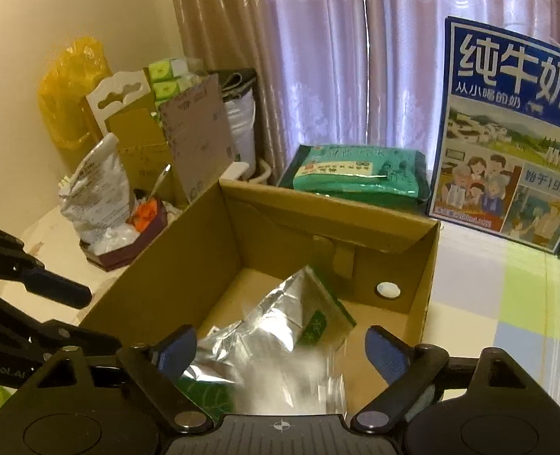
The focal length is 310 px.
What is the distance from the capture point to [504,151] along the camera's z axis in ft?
0.961

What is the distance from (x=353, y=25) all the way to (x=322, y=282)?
1.196 m

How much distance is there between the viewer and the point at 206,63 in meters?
1.523

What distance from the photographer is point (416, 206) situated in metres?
0.410

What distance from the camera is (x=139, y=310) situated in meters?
0.232

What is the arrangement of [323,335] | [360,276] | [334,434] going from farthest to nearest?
1. [360,276]
2. [323,335]
3. [334,434]

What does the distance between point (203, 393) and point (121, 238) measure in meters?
0.740

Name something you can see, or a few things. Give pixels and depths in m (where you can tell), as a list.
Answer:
- clear plastic packet (299, 387)
- checked cloth (531, 321): 0.257 m
- green bag (357, 172): 0.424 m
- open cardboard box (182, 259): 0.274 m
- silver foil pouch (270, 321): 0.252 m

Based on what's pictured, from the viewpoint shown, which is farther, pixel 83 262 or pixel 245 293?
pixel 83 262

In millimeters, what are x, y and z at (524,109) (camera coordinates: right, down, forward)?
(270, -139, 247)

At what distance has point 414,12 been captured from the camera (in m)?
0.900

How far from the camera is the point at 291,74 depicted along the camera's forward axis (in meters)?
1.319

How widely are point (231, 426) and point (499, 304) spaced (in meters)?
0.354

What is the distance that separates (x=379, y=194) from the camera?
0.410 meters

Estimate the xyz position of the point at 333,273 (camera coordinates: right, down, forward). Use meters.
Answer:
(0.053, 0.045, 0.301)

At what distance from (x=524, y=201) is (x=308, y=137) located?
50.10 inches

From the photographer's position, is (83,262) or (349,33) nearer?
(83,262)

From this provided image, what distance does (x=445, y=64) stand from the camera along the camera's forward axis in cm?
27.4
